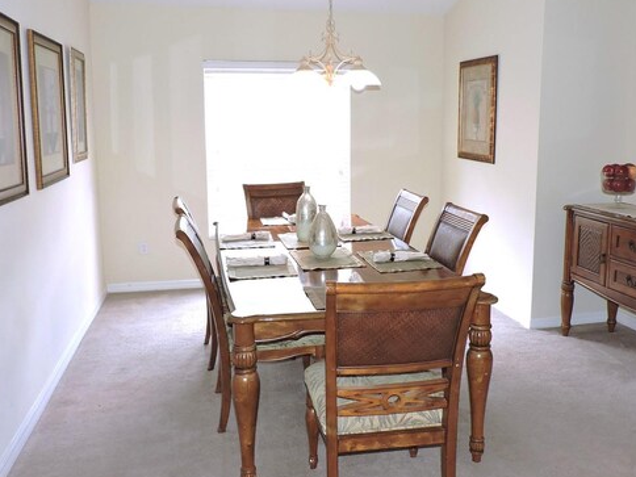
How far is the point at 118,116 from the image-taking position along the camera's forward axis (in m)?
5.09

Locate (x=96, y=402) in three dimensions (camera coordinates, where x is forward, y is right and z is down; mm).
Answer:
(3308, -1149, 850)

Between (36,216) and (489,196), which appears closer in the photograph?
(36,216)

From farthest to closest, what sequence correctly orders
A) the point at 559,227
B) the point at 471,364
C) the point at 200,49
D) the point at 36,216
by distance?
the point at 200,49 > the point at 559,227 > the point at 36,216 > the point at 471,364

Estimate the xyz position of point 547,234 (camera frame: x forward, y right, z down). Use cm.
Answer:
(428, 157, -3)

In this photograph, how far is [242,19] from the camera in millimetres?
5125

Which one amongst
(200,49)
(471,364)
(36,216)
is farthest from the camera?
(200,49)

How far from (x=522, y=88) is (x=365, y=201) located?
182 centimetres

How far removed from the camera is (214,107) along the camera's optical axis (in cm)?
535

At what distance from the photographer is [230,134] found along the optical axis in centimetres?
543

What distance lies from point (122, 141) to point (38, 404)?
2564 mm

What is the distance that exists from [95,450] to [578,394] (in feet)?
7.97

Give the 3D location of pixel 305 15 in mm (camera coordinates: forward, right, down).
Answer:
(5206, -106, -1880)

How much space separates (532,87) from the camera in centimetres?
413

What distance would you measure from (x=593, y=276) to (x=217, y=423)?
96.7 inches

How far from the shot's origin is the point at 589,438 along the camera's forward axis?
115 inches

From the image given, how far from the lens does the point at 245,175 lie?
5.53m

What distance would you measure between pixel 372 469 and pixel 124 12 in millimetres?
4001

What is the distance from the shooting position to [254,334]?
7.66 ft

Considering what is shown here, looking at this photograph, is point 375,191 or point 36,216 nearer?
point 36,216

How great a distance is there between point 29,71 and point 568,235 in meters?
3.34

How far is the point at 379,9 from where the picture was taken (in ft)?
17.2

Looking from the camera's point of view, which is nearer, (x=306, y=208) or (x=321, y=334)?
(x=321, y=334)
